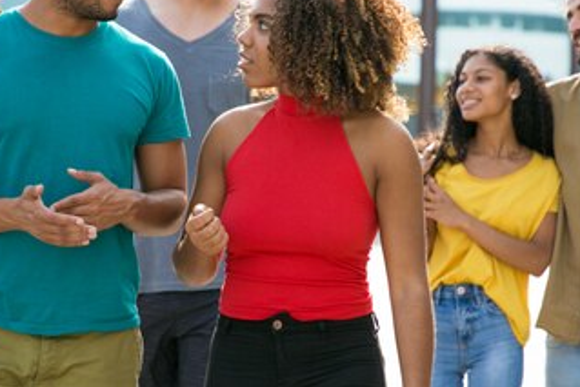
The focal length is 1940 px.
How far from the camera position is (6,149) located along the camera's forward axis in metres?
4.23

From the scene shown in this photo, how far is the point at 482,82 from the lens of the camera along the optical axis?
5.81 metres

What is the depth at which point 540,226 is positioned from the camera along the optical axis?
5.77 meters

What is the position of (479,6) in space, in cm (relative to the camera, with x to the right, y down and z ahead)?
(268, -266, 2757)

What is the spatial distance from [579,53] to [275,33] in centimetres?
180

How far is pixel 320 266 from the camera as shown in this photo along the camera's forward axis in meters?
4.24

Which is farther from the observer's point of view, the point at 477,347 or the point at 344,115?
the point at 477,347

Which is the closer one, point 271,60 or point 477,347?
point 271,60

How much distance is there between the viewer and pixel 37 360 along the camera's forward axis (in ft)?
13.9

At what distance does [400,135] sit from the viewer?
4.30 m

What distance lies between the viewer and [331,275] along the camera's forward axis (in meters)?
4.25

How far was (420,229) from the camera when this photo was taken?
4.32 m

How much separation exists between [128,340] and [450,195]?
1.65 metres

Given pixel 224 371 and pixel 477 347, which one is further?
pixel 477 347

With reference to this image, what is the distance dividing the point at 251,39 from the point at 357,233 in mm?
497

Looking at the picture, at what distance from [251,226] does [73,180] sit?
1.31 feet

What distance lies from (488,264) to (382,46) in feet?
4.96

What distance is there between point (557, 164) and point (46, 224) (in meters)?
2.24

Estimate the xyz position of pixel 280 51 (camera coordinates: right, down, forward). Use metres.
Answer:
(-0.02, -0.31, 4.28)

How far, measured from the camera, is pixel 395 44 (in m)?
4.36

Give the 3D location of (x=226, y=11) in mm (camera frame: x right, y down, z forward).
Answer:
(-190, -542, 5798)
